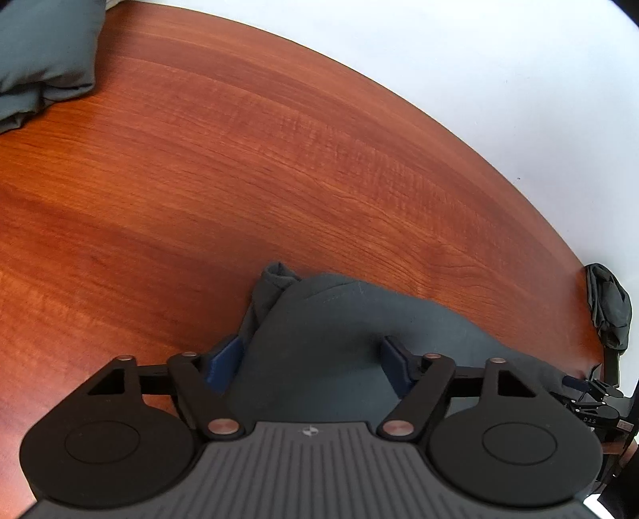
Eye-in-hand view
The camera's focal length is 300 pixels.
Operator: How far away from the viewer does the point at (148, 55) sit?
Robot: Roughly 19.1 cm
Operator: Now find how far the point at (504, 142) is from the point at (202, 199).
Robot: Roughly 44.0 cm
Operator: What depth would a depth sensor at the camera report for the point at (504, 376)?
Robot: Roughly 8.2 cm
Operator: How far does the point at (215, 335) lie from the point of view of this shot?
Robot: Roughly 14.8 cm
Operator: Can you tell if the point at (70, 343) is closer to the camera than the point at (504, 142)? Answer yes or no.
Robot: Yes
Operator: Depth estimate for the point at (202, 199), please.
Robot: Roughly 17.1 cm
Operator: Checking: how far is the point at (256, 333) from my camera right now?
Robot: Roughly 15.3 cm
